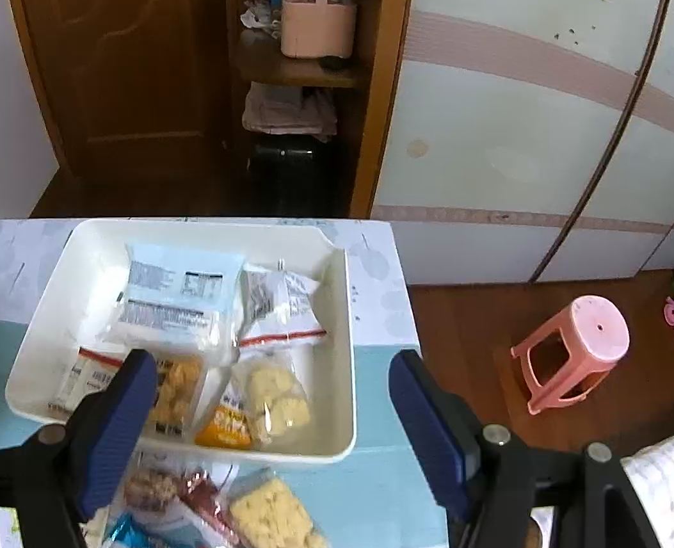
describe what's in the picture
a robot gripper is over a table where a white tray holds some packaged snacks, with more packets in front of it and a wooden floor and cupboards beyond.
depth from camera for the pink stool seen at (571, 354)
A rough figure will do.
945 millimeters
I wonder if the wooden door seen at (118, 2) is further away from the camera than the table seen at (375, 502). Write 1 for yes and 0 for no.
1
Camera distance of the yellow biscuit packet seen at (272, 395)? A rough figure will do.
336 millimeters
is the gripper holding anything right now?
no, its fingers are wide open with nothing gripped between them.
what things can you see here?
a white tray, several snack packets, a table with a cloth on it, a pink stool, a wooden door, shelves, a pale cabinet and two gripper fingers.
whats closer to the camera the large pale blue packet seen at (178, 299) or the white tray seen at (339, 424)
the white tray
